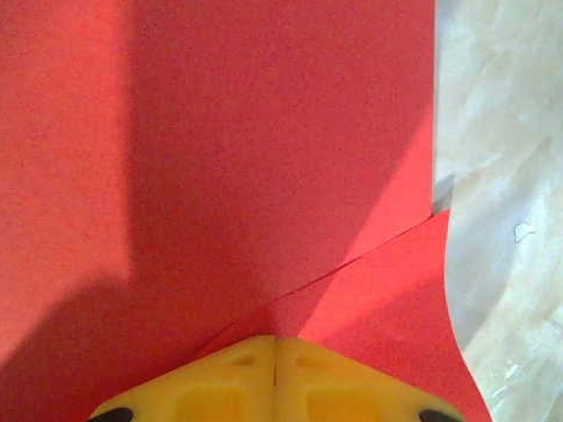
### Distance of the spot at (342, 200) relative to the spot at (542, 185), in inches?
It's about 3.5 inches.

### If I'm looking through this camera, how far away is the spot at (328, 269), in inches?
Approximately 3.8 inches.

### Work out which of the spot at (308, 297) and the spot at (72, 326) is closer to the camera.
The spot at (72, 326), I think.

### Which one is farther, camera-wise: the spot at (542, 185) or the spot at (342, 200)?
The spot at (542, 185) is the farther one.

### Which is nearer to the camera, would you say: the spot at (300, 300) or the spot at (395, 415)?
The spot at (395, 415), by the look of it.

